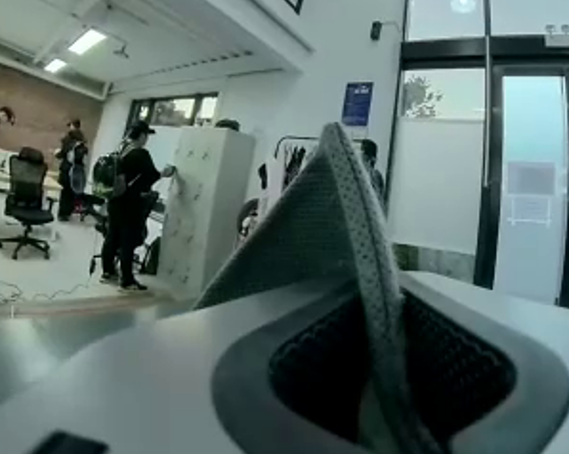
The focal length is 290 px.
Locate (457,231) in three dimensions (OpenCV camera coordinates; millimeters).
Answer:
(1478, 115, 2276)

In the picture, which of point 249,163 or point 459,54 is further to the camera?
point 249,163

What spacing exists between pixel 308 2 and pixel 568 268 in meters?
3.875

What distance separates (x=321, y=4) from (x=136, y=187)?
271.4cm

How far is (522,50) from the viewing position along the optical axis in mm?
1628

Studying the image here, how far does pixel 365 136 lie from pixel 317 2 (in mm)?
1815

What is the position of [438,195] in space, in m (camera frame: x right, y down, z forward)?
(1.353, -0.229, 2.345)

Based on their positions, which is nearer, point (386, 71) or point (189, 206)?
point (386, 71)

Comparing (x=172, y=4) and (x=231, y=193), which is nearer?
(x=172, y=4)

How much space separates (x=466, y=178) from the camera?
217.0cm

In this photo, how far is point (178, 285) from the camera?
11.111 feet

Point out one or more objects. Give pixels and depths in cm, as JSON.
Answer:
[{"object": "white cabinet", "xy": [210, 191], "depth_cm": 299.9}]

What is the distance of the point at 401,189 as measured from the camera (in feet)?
8.375

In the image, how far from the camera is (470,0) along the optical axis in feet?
6.115

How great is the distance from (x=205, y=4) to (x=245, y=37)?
50.9 centimetres

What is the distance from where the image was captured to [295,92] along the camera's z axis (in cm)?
283.9

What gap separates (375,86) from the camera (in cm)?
230.6

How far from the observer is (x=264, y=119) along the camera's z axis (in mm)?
3088
